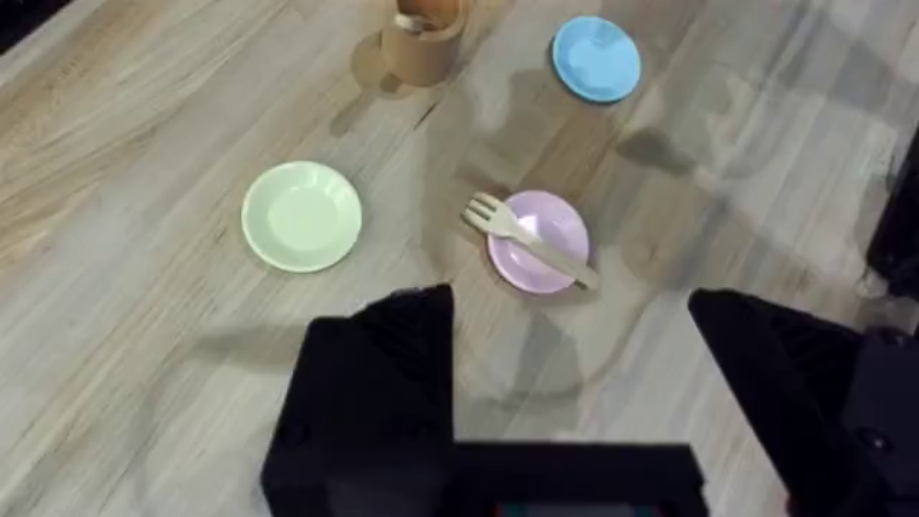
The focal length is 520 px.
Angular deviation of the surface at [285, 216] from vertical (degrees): 88 deg
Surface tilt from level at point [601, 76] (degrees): 6 deg
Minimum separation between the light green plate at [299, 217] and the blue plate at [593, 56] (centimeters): 20 cm
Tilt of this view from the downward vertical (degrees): 18 deg
